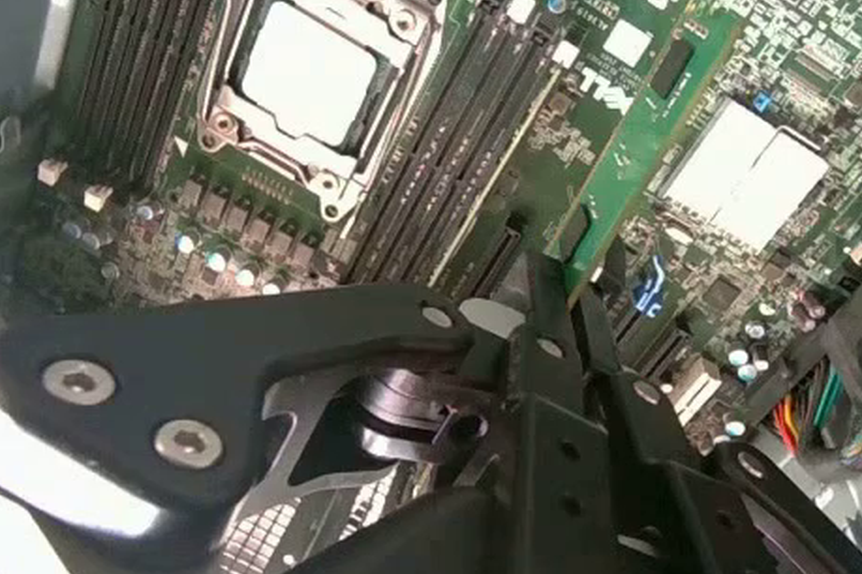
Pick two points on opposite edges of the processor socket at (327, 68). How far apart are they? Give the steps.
Real span ≈ 7.7 cm
Edges: (226, 9), (407, 115)
Span in the image = √((407 − 226)² + (115 − 9)²) = 210 px
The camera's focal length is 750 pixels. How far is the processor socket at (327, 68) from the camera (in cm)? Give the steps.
Depth = focal length × real span ÷ span in the image = 750 × 7.7 ÷ 210 = 27.5 cm
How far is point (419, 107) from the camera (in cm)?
28.5
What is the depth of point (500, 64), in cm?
27.1
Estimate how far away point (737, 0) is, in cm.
25.4
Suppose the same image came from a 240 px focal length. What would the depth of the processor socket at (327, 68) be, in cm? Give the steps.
Depth = focal length × real span ÷ span in the image = 240 × 7.7 ÷ 210 = 8.8 cm
